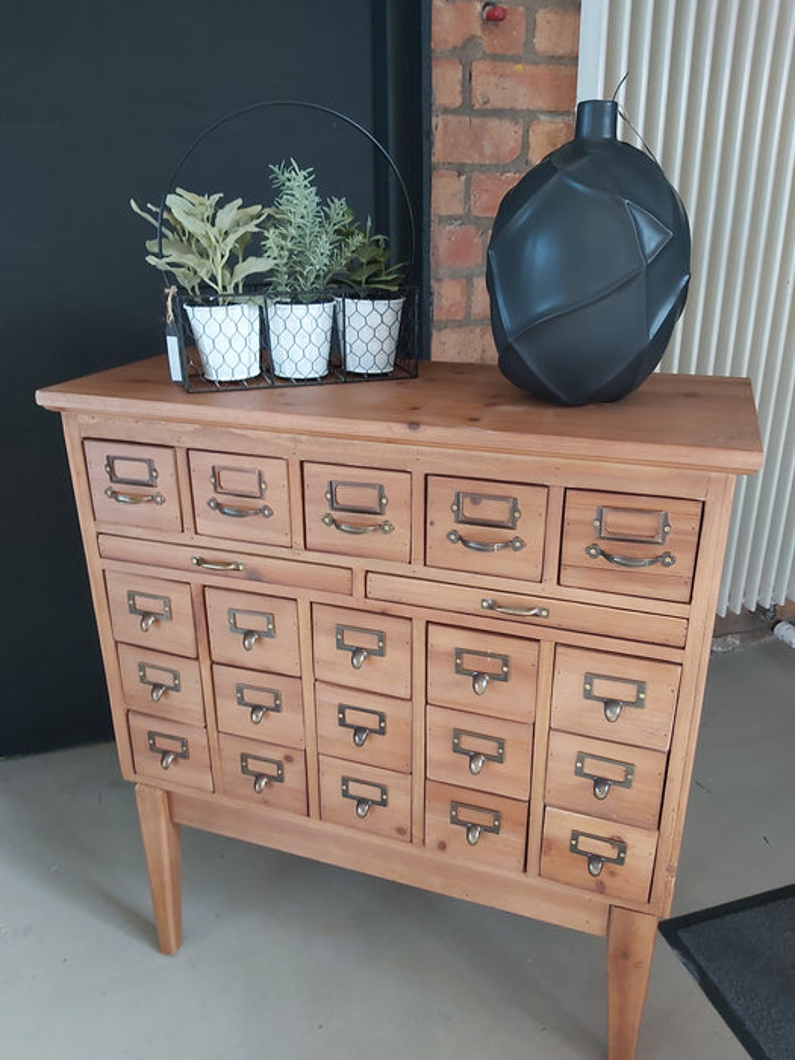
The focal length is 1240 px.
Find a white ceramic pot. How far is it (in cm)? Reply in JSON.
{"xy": [226, 339], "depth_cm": 160.3}
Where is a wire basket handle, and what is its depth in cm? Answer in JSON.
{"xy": [285, 103], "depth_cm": 171.0}
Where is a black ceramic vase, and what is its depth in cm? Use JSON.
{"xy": [586, 267], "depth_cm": 143.3}
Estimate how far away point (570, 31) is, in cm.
206.5
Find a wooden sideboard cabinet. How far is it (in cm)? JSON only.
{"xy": [414, 632], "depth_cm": 154.1}
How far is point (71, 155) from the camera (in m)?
1.98
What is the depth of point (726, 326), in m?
2.30
